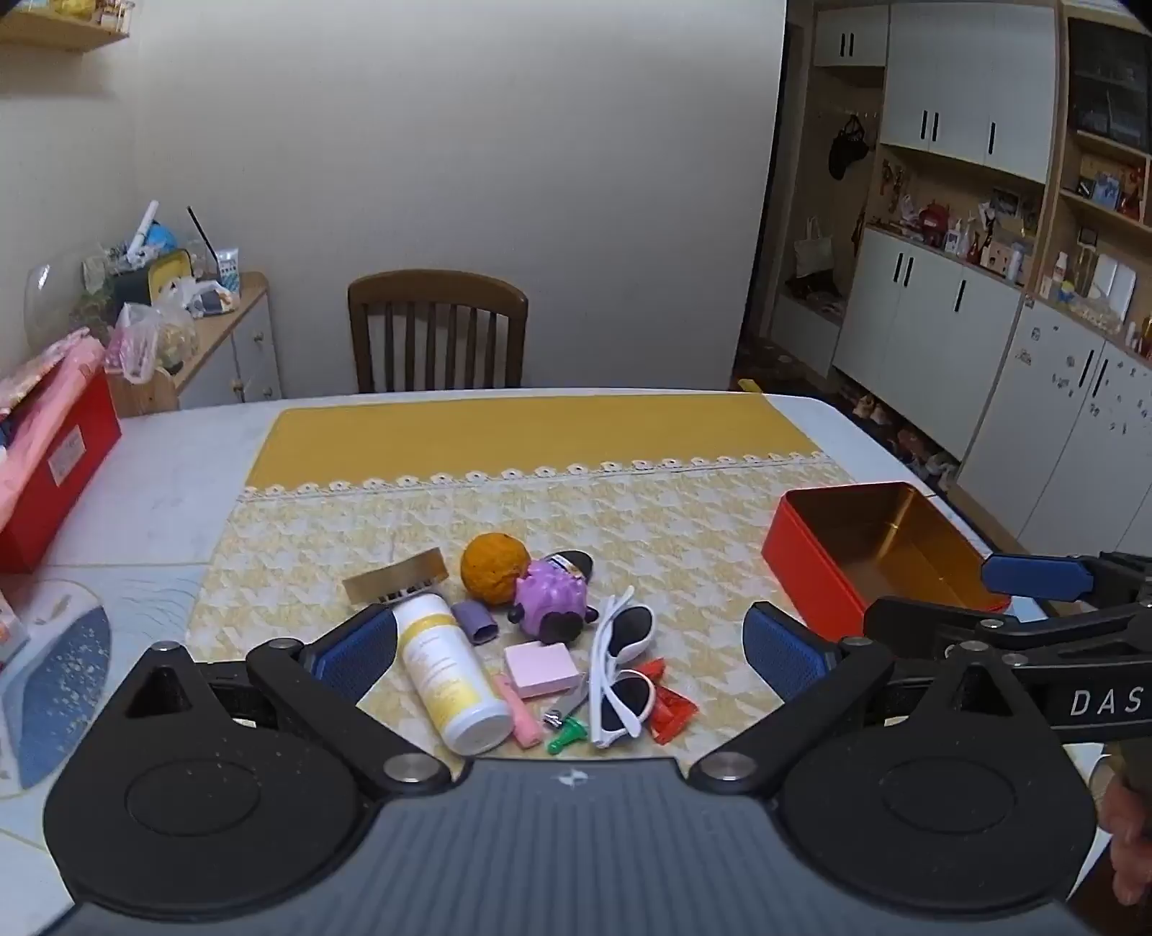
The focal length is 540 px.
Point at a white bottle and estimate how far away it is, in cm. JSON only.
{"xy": [469, 713], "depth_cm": 27.7}
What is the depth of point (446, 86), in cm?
95.1
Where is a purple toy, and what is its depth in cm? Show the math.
Position in the image: (549, 609)
Endpoints: (516, 584), (588, 622)
Apparent size = sqrt((588 - 516)**2 + (622 - 584)**2) = 81 px
Actual size ~ 5.6 cm
Depth = focal length * actual size / apparent size = 540 * 5.6 / 81 = 37.3 cm
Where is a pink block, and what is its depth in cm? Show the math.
Position in the image: (538, 671)
Endpoints: (508, 673), (573, 662)
Apparent size = sqrt((573 - 508)**2 + (673 - 662)**2) = 66 px
Actual size ~ 4.4 cm
Depth = focal length * actual size / apparent size = 540 * 4.4 / 66 = 36.0 cm
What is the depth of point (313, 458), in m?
0.543
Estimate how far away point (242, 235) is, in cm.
100.0
